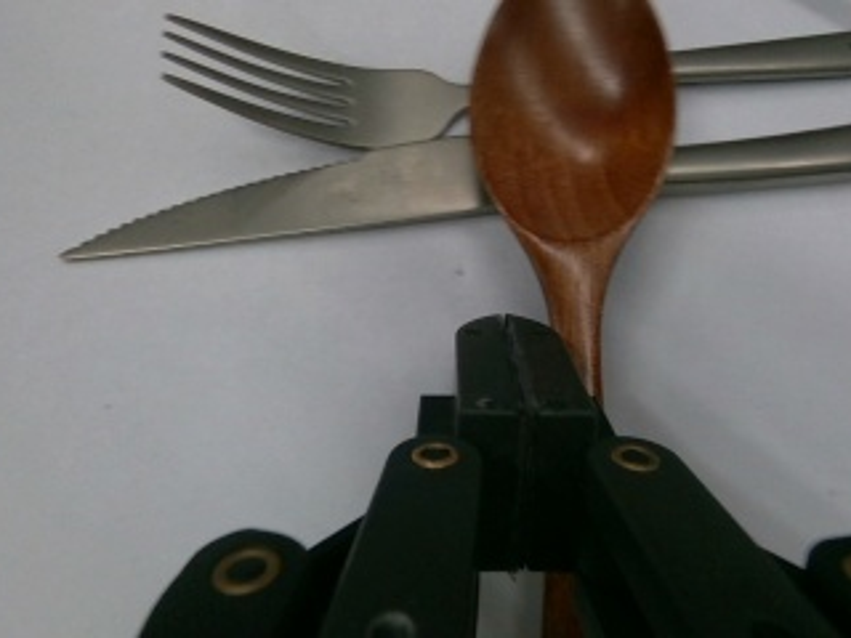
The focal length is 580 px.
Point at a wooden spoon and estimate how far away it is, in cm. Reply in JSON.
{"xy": [570, 86], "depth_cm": 10.5}
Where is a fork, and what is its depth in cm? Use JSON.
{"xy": [355, 107], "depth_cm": 13.6}
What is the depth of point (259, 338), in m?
0.120
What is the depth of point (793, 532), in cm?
10.3
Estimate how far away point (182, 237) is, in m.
0.128
